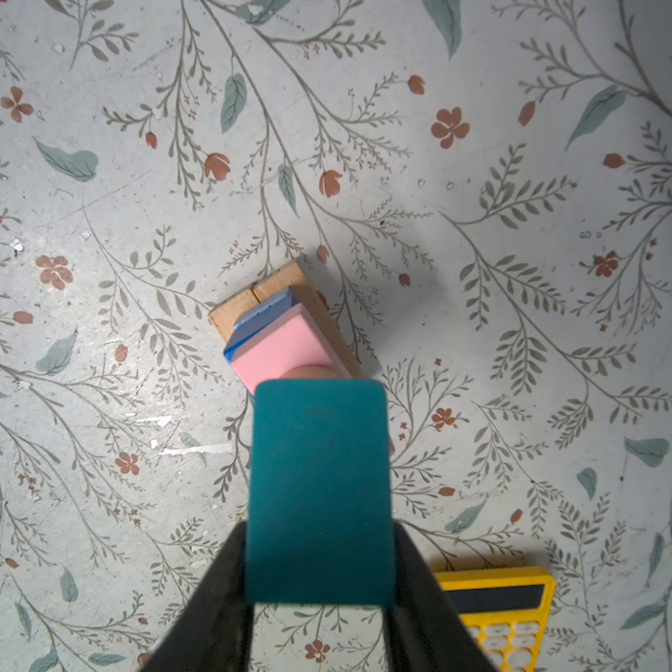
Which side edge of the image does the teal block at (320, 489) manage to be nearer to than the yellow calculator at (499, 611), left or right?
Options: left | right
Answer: left
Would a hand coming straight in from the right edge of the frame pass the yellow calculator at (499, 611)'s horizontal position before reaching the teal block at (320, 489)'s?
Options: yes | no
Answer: yes
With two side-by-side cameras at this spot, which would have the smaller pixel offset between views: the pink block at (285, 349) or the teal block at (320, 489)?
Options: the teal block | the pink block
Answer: the pink block
